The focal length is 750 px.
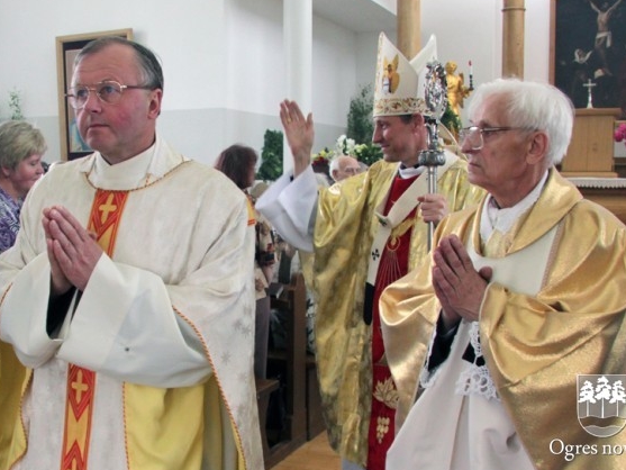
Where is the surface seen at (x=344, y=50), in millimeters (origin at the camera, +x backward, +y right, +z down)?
(-13896, 585, -3441)

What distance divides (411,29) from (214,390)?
9121mm

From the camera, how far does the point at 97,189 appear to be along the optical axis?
6.93ft

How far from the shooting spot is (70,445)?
1.97m

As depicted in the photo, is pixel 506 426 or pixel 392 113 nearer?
pixel 506 426

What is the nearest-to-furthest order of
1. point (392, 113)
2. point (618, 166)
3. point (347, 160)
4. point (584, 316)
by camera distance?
point (584, 316)
point (392, 113)
point (347, 160)
point (618, 166)

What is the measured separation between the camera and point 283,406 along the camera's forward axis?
4522mm

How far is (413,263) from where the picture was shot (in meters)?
2.77

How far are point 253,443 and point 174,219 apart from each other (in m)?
0.65

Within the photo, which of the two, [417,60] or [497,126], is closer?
[497,126]

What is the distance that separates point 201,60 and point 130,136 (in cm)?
787

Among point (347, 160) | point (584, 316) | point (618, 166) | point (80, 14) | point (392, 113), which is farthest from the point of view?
point (618, 166)

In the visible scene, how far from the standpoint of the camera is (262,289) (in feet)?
13.8

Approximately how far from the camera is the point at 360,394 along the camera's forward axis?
292cm

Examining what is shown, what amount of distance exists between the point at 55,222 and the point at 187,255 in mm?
356

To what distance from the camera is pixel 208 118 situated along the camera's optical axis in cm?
960

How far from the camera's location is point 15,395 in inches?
85.3

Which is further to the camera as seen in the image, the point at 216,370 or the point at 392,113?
the point at 392,113

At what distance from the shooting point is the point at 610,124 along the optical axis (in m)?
10.2

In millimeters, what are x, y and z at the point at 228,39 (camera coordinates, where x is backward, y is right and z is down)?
(-9626, -1089, -2519)

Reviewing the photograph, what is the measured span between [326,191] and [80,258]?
1390 millimetres

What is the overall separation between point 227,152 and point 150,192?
2445mm

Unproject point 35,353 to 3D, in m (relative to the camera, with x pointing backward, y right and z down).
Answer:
(-1.88, -0.70, 0.30)
